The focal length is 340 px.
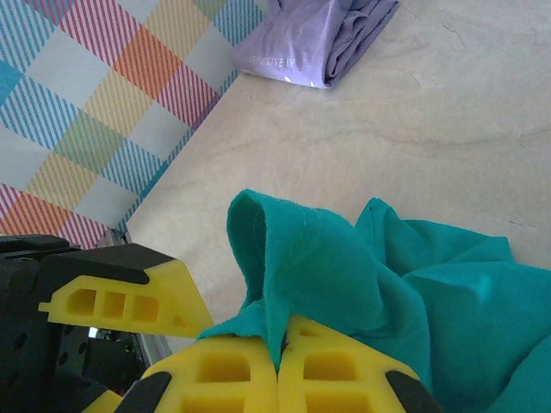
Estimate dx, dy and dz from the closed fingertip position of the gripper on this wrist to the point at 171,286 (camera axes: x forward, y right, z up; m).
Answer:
(0.046, -0.042, 0.003)

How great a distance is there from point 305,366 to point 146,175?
26.08 inches

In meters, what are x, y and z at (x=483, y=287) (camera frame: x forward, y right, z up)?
(0.201, 0.127, -0.048)

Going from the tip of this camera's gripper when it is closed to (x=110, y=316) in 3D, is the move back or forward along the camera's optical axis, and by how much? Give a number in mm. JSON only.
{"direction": "forward", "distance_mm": 39}

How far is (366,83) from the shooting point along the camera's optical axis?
1.322 ft

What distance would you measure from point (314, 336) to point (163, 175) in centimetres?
59.9

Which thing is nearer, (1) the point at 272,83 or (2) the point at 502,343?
(2) the point at 502,343

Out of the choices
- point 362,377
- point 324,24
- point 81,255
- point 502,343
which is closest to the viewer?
point 362,377

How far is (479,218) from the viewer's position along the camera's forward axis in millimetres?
262

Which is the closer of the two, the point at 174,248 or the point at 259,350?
the point at 259,350

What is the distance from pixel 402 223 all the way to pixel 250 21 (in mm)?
546

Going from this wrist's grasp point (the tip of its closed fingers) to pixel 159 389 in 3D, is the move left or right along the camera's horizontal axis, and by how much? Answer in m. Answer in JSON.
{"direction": "left", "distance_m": 0.021}

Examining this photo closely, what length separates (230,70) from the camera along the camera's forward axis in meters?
0.67

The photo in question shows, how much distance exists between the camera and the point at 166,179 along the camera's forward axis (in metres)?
0.62

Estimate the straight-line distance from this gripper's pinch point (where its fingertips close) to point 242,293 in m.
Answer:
0.29

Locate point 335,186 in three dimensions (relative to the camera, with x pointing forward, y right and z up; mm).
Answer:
(365, 69, 23)

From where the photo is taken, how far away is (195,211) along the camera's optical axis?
512 mm

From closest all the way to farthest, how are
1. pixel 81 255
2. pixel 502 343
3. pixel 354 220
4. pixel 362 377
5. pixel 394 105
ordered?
pixel 362 377 → pixel 81 255 → pixel 502 343 → pixel 354 220 → pixel 394 105

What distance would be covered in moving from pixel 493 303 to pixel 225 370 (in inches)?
7.43

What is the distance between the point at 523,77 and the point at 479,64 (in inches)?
1.78

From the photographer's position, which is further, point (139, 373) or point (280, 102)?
point (280, 102)

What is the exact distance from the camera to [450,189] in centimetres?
28.5

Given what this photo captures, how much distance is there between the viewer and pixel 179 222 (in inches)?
20.72

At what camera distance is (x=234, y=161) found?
1.650 feet

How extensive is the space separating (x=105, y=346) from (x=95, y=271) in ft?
1.15

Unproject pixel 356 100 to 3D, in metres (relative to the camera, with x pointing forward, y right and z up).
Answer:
(0.400, 0.101, 0.128)

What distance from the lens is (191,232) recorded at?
0.49 m
